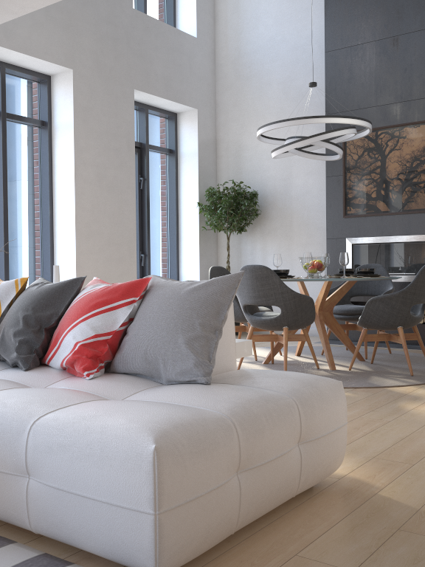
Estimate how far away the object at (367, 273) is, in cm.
551.6
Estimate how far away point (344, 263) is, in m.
5.728
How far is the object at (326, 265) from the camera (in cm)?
611.3
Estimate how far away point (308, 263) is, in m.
5.577
